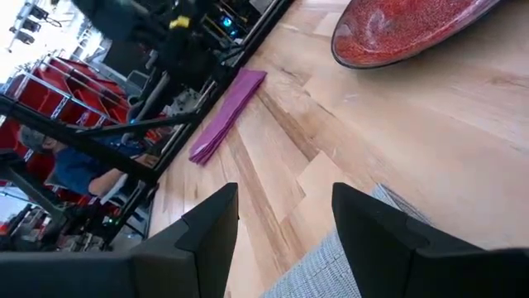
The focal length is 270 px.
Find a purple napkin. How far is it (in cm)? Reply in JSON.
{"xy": [249, 79], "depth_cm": 59.9}
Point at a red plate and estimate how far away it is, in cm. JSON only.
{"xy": [388, 29], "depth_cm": 30.3}
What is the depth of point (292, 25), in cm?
58.5
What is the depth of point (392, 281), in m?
0.07
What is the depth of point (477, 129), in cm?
18.6
